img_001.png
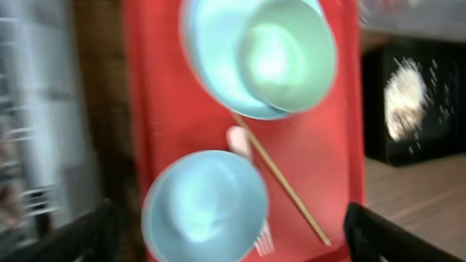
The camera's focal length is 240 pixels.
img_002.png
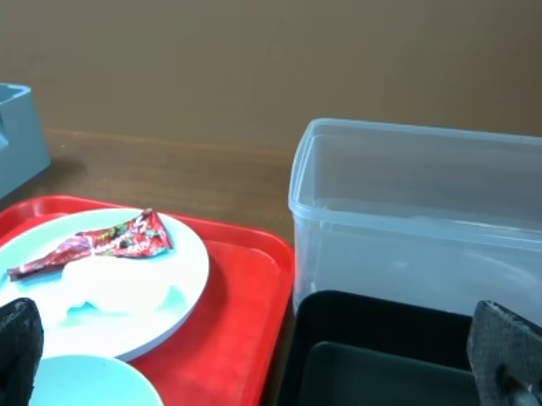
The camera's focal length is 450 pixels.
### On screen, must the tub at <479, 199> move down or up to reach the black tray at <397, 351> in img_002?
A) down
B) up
A)

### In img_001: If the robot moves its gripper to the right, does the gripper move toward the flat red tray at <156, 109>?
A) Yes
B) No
B)

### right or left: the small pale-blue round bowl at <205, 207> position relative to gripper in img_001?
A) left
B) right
A)

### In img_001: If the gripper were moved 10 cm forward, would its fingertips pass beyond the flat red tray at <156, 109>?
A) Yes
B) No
B)

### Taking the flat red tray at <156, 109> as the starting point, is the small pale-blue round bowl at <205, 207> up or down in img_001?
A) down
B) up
A)

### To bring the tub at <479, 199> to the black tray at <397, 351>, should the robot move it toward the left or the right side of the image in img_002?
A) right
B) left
B)

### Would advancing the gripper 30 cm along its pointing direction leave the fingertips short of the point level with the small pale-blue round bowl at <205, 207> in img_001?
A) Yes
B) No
B)

